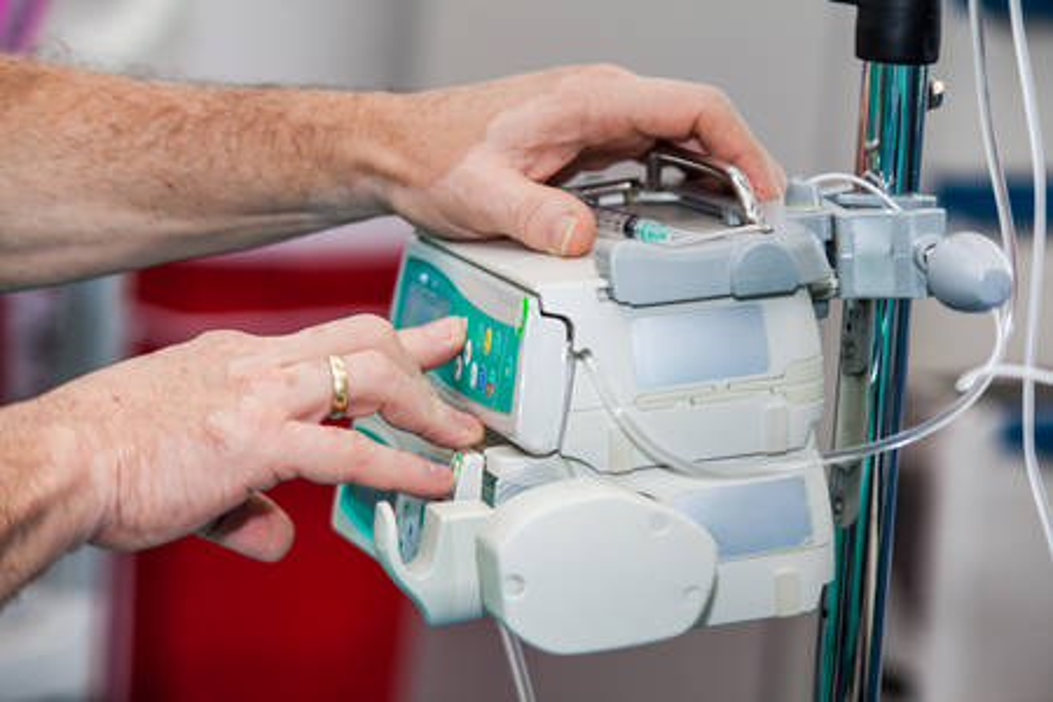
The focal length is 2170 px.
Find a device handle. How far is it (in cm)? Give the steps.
Location: (707, 174)
Endpoints: (649, 153), (759, 204)
Span in pixels = sqrt((759 - 649)^2 + (204 - 153)^2) = 121 px
Physical span: about 5.8 cm
Distance from the camera = focal length * physical span / span in pixels = 2170 * 5.8 / 121 = 104.0 cm
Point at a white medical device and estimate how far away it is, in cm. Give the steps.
Location: (637, 413)
Endpoints: (417, 604), (927, 202)
Span in pixels = sqrt((927 - 417)^2 + (604 - 202)^2) = 649 px
Physical span: about 28.2 cm
Distance from the camera = focal length * physical span / span in pixels = 2170 * 28.2 / 649 = 94.3 cm
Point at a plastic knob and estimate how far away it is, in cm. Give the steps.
Location: (967, 272)
Endpoints: (925, 253), (1012, 291)
Span in pixels = sqrt((1012 - 925)^2 + (291 - 253)^2) = 95 px
Physical span: about 4.1 cm
Distance from the camera = focal length * physical span / span in pixels = 2170 * 4.1 / 95 = 93.7 cm
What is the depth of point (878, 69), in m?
0.999
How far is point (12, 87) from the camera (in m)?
1.297
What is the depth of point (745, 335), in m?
0.952
